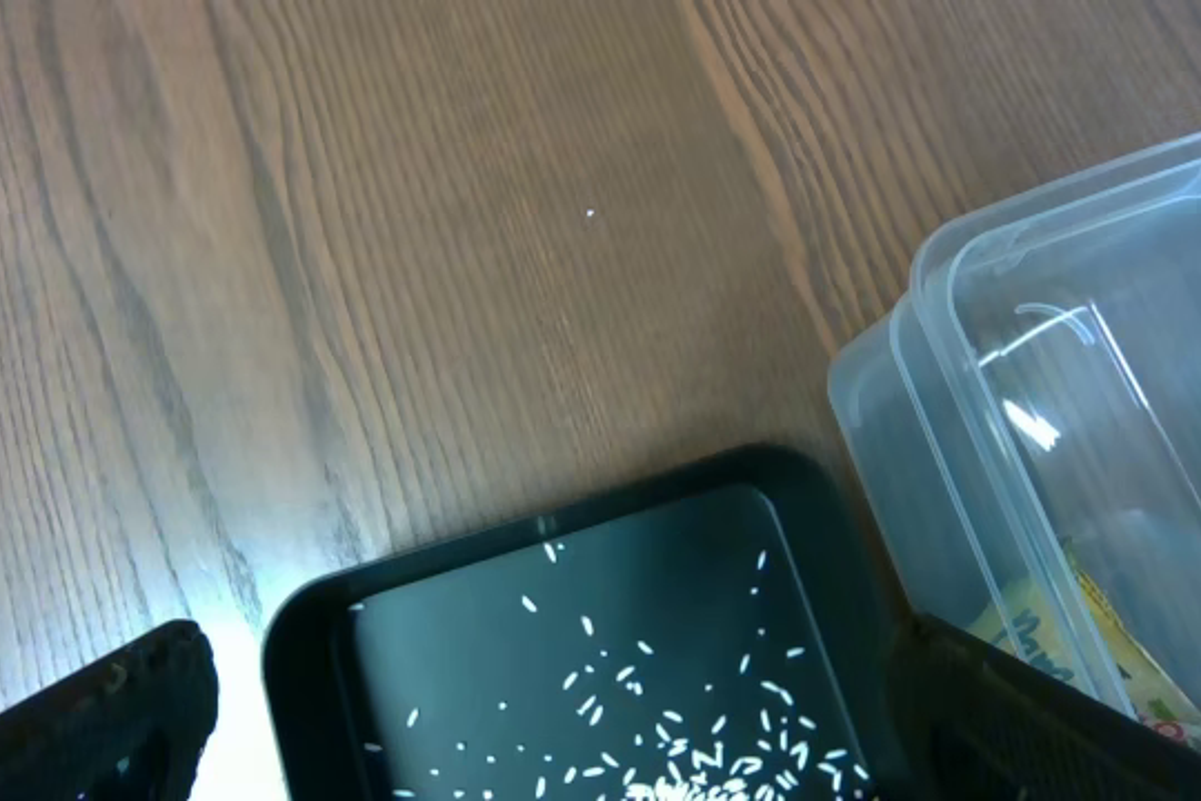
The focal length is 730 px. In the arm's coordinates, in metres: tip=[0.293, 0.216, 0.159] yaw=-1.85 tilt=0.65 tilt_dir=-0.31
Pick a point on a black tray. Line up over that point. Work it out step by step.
Black tray: pixel (412, 635)
Going straight down, the gripper lands at: (528, 588)
Offset right in the image ≈ -0.042 m
Offset up in the image ≈ -0.017 m
Image right, in the arm's axes = (cos(yaw), sin(yaw)) = (cos(-1.85), sin(-1.85)) = (-0.276, -0.961)
Image up, in the arm's axes = (-sin(yaw), cos(yaw)) = (0.961, -0.276)
Move = offset right * image right + offset up * image up = -0.042 * (-0.276, -0.961) + (-0.017) * (0.961, -0.276) = (-0.005, 0.045) m
Goal = tip + move = (0.293, 0.216) + (-0.005, 0.045) = (0.288, 0.261) m
Distance to move = sqrt((-0.005)^2 + 0.045^2) = 0.045 m
Lined up before the move (within 0.02 m)? 0.045 >= 0.02, so no
